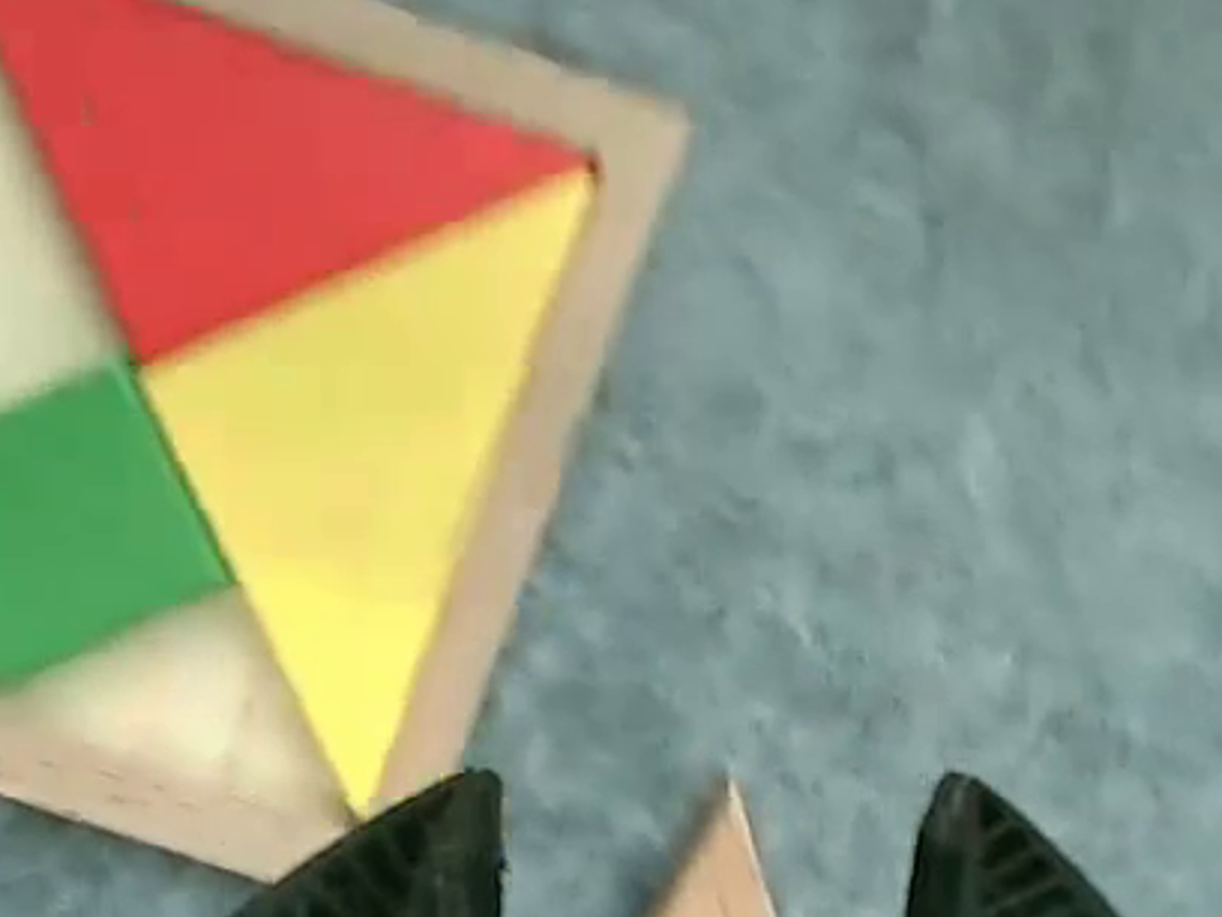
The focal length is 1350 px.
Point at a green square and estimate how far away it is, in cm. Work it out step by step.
Pixel: (52, 510)
Edges: (5, 412), (111, 637)
Span in the image = √((111 - 5)² + (637 - 412)²) = 249 px
True span ≈ 3.3 cm
Distance = focal length · true span / span in the image = 1350 · 3.3 / 249 = 17.9 cm
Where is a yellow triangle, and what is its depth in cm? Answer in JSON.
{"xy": [336, 421], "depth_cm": 18.5}
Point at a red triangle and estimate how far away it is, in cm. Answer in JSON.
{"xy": [232, 169], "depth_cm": 18.5}
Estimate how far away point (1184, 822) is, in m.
0.200
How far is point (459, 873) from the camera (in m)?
0.113
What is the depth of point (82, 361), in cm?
18.8
